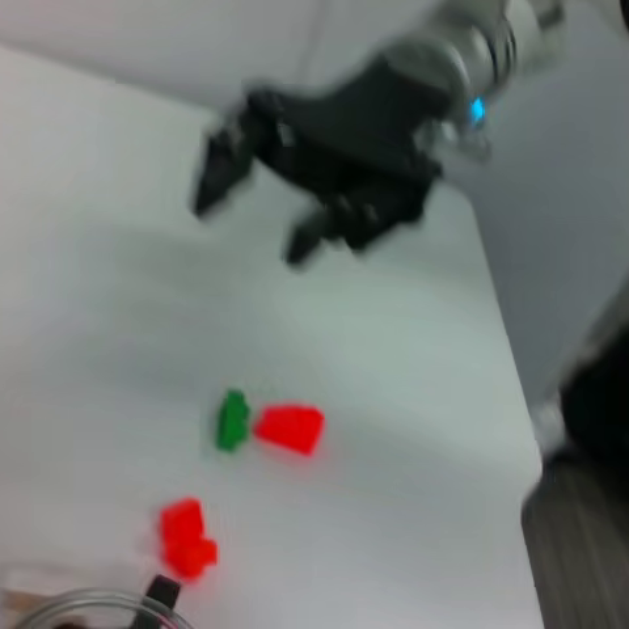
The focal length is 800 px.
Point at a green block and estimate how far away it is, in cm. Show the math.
Position in the image: (232, 431)
Opposite edges: (231, 451), (235, 391)
Span in the image = sqrt((235 - 231)^2 + (451 - 391)^2) = 60 px
Actual span ≈ 3.2 cm
Distance = focal length * actual span / span in the image = 800 * 3.2 / 60 = 42.7 cm
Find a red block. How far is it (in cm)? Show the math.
Position in the image: (290, 426)
Opposite edges: (263, 414), (321, 435)
Span in the image = sqrt((321 - 263)^2 + (435 - 414)^2) = 62 px
Actual span ≈ 3.2 cm
Distance = focal length * actual span / span in the image = 800 * 3.2 / 62 = 41.3 cm
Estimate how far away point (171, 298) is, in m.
0.498
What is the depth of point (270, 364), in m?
0.473
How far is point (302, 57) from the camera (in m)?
0.750
